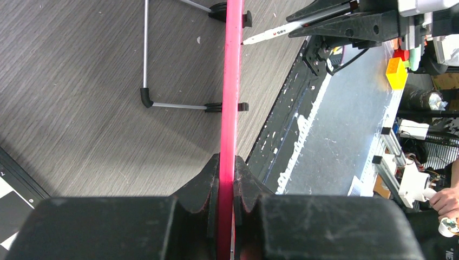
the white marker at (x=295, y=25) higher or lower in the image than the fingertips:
Higher.
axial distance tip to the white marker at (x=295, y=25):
17.5 cm.
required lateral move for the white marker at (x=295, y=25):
Right.
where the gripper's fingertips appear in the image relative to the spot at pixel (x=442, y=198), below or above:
Above.
